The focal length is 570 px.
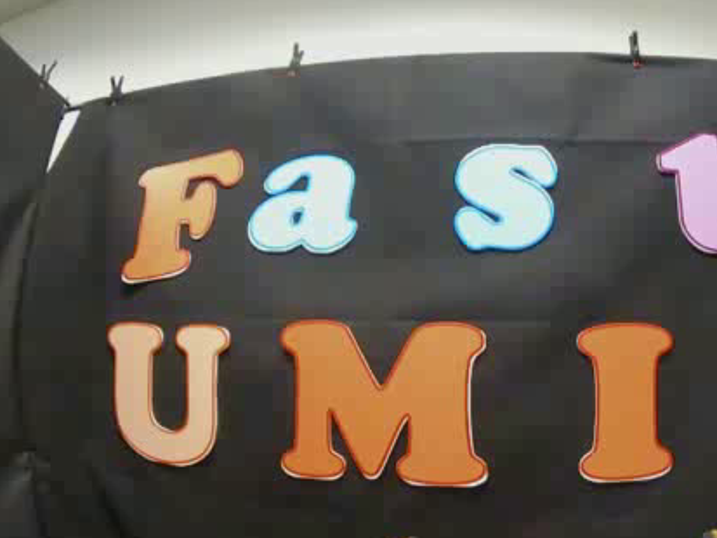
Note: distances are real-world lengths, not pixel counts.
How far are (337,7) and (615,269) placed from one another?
180.7 centimetres

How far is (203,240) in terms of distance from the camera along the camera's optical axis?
1183 millimetres

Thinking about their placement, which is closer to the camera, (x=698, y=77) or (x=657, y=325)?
(x=657, y=325)

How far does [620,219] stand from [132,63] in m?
2.259

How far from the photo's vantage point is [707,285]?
87.7 cm

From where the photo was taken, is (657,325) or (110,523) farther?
(110,523)

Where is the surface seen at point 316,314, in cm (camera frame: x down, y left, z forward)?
(9.4, 8.0, 103.6)

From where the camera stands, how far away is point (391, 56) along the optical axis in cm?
127.3

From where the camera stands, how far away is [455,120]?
1.141 m

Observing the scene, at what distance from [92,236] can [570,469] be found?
1221 mm

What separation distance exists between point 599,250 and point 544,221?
4.76 inches

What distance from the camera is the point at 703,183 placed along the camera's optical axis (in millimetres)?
926

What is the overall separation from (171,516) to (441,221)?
87.4 cm

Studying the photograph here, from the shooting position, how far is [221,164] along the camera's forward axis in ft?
4.104

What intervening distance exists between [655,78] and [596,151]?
11.55 inches

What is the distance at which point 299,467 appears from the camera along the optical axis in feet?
3.105

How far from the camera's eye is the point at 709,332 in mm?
848

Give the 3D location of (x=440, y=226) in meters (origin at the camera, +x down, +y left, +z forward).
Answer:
(-0.091, -0.152, 1.043)

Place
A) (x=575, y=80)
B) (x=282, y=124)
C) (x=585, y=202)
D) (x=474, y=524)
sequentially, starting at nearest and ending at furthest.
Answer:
1. (x=474, y=524)
2. (x=585, y=202)
3. (x=575, y=80)
4. (x=282, y=124)

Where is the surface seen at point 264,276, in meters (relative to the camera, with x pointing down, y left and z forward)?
(0.016, 0.190, 1.103)

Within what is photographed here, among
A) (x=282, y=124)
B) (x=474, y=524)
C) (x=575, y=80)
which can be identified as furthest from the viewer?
(x=282, y=124)

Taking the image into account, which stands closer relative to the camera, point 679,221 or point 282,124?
point 679,221

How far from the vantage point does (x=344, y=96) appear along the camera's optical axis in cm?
125.1
